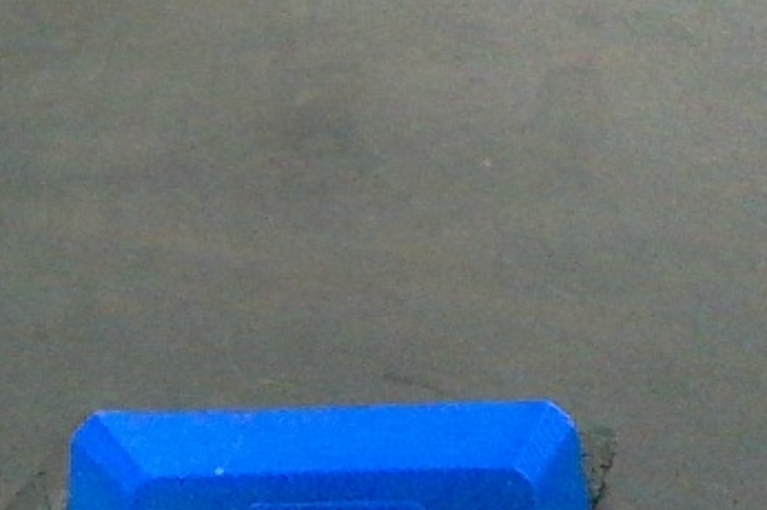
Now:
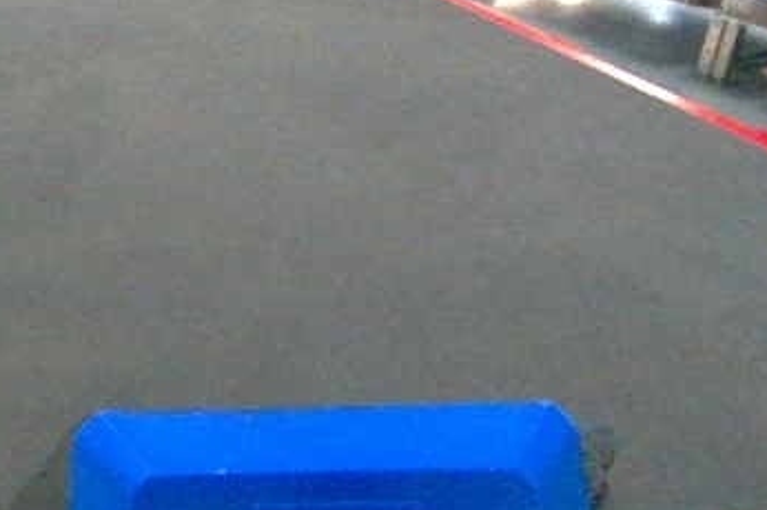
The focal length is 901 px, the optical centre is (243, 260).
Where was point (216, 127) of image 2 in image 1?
[722, 124]
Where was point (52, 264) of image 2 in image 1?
[577, 235]
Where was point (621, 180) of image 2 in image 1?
out of view
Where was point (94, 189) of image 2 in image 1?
[605, 169]
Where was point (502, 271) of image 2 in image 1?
out of view
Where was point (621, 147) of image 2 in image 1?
out of view
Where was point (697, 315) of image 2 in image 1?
out of view
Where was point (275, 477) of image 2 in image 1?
on the gripper
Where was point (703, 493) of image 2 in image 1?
out of view
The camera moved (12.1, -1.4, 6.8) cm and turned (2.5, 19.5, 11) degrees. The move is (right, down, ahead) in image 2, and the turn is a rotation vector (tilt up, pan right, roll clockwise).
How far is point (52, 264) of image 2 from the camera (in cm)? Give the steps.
Match in image 1: (577, 235)
Lens distortion: small
Without the rotation = (577, 235) rotated by (-2.5, -19.5, -11) degrees = (251, 244)
Parallax in x = 251 − 52 = 199 px
Pixels from centre = 251 − 243 = 8 px
Depth = (focal length × move right − pixels from centre × move ahead) / parallax = (901 × 12.1 − 8 × 6.8) / 199 = (10902.1 − 54.4) / 199 = 10847.7 / 199 = 54.5 cm
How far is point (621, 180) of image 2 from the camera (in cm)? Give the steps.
Match in image 1: out of view, so can't triangulate
Estimated depth ≈ 67.3 cm
